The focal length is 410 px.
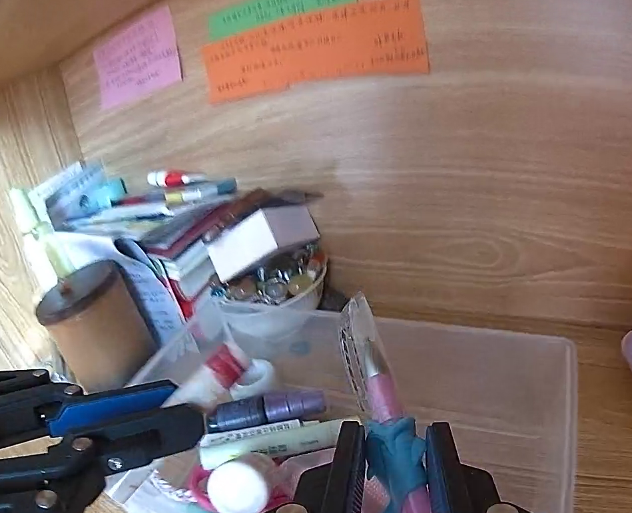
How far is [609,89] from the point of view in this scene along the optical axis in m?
0.216

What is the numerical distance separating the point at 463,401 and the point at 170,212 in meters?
0.268

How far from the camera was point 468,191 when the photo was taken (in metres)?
0.306

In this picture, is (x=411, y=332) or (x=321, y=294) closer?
(x=411, y=332)

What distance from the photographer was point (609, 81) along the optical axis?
0.697ft

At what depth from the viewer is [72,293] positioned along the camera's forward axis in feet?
1.023

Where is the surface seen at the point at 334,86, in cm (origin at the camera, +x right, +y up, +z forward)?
(1.0, 14.0, 31.9)

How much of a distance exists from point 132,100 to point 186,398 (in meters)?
0.400

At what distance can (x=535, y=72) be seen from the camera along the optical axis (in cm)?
24.0

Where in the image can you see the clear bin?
(559, 426)

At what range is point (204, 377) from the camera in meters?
0.150

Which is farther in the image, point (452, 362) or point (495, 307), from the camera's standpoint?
point (495, 307)

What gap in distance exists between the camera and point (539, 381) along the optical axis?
0.695 ft

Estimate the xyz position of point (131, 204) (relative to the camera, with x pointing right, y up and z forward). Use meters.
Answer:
(-0.189, 0.059, 0.391)

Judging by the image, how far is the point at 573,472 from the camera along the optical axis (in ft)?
0.412

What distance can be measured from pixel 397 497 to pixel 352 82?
295mm

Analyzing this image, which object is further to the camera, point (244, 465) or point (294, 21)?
point (294, 21)

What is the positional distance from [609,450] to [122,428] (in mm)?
270
